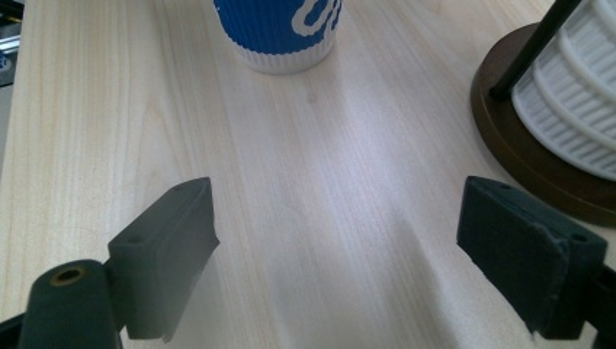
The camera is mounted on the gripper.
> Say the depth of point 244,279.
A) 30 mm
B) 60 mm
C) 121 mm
C
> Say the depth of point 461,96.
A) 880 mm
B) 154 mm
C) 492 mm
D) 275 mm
B
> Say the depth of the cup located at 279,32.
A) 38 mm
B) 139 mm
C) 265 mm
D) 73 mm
B
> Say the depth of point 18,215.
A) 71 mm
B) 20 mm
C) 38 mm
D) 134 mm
D
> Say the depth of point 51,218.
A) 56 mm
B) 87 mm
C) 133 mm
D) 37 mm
C
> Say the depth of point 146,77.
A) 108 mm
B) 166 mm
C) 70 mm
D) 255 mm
B
